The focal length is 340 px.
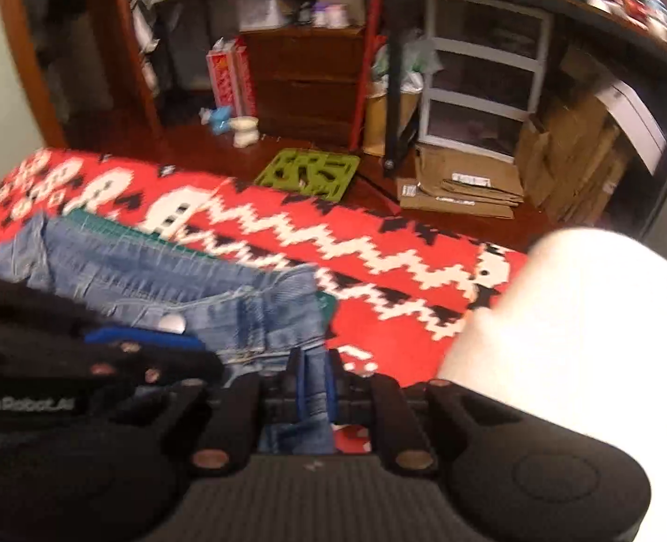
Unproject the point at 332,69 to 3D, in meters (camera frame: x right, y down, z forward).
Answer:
(0.004, -0.718, 1.093)

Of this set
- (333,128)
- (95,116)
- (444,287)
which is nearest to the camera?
(444,287)

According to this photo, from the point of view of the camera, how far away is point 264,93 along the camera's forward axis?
1.290m

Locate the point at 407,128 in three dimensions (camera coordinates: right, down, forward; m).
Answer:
(0.283, -0.536, 1.212)

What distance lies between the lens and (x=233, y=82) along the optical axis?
54.97 inches

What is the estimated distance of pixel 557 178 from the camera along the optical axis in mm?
949

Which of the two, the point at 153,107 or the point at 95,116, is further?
the point at 95,116

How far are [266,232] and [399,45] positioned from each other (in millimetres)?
888

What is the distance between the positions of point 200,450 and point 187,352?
0.084 m

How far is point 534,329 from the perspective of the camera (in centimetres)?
11.5

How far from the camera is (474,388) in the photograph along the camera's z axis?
4.71 inches

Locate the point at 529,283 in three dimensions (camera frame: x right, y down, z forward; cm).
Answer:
(8.4, 0.5, 13.2)

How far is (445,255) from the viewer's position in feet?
0.742

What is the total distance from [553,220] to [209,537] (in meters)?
1.263

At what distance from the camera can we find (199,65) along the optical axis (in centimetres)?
167.8

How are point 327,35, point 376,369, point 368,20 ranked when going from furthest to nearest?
point 327,35 → point 368,20 → point 376,369

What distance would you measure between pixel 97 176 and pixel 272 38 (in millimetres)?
1071

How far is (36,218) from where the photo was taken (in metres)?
0.256

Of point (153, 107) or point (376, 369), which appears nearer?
point (376, 369)

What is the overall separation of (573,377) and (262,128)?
152.5cm

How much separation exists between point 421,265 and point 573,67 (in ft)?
3.857

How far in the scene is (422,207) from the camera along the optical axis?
3.471 feet
